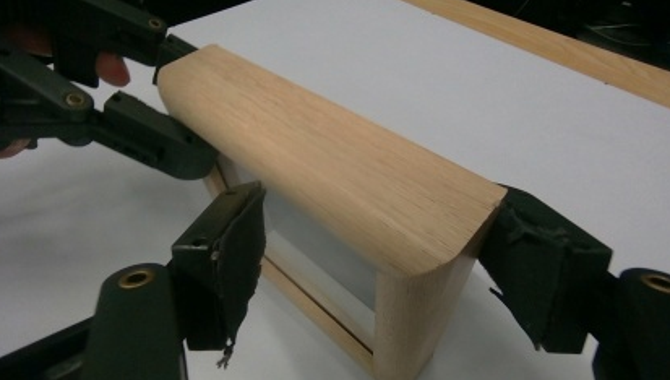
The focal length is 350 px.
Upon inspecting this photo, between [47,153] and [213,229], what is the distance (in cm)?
30.7

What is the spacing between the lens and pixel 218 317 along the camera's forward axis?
0.227ft

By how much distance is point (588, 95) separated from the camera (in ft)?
0.96

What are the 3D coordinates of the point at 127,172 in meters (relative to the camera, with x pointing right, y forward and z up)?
(-0.159, 0.268, 0.013)

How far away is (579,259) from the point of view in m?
0.06

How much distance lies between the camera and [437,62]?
0.34 metres

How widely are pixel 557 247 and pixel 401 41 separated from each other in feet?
1.16

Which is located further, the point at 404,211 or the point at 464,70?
the point at 464,70

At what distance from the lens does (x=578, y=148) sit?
0.832 ft

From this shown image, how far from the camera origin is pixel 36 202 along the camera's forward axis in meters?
0.26

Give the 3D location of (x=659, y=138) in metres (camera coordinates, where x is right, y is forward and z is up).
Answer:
(0.236, 0.254, 0.037)

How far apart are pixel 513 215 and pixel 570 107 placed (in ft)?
0.87

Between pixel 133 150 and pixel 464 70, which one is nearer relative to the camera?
pixel 133 150

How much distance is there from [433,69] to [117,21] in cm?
27.1

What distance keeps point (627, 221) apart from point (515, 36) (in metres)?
0.28

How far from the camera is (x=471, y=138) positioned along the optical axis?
269 mm

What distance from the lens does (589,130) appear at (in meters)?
0.27

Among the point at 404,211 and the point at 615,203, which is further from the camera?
the point at 615,203

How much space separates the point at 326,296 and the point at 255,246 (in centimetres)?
11.9

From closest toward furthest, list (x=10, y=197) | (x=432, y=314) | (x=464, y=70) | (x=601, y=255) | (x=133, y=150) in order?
1. (x=601, y=255)
2. (x=432, y=314)
3. (x=133, y=150)
4. (x=10, y=197)
5. (x=464, y=70)

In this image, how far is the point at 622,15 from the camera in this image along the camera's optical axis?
5.216 ft

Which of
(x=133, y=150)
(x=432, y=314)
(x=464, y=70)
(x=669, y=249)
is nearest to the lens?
(x=432, y=314)

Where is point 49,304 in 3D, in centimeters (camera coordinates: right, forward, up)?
(-16.4, 20.1, -6.6)
